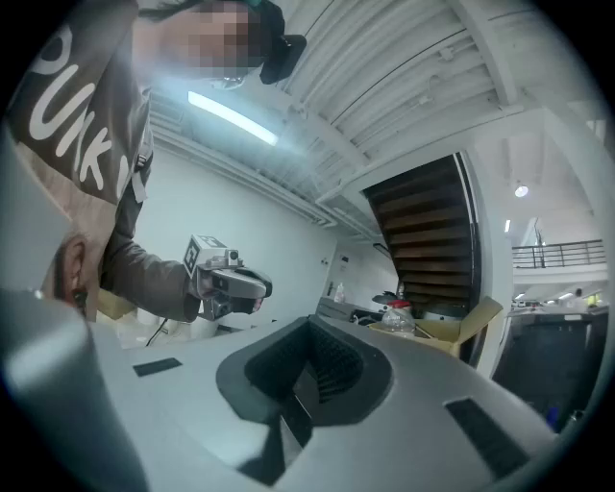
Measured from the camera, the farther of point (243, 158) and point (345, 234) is point (345, 234).
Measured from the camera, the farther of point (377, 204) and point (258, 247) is point (258, 247).
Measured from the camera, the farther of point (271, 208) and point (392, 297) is point (271, 208).
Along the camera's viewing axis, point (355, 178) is 1.77 metres out.
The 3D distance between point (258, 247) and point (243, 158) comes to 1.67 metres.
